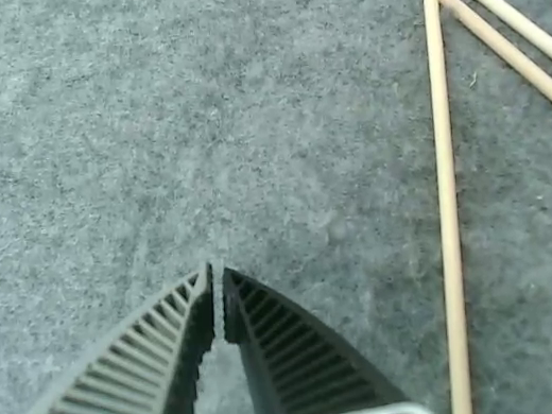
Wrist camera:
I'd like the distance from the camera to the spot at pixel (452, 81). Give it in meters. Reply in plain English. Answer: Around 0.188 meters.
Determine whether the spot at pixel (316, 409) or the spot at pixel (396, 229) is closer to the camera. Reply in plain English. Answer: The spot at pixel (316, 409), I think.
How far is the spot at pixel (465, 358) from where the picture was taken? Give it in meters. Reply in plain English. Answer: It's about 0.159 meters away.
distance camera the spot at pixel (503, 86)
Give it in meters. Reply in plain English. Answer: 0.188 meters or so.
